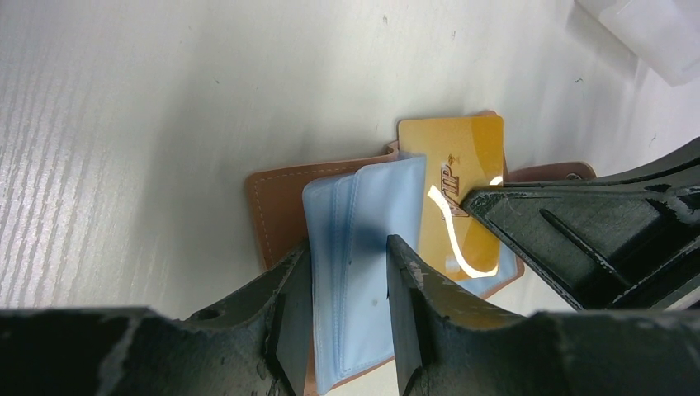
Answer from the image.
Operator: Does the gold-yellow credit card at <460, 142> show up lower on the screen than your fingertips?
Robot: no
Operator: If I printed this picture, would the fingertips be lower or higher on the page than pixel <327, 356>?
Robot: higher
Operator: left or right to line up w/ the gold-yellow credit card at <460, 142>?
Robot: right
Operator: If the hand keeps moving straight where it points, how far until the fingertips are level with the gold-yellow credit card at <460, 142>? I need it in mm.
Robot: 56 millimeters
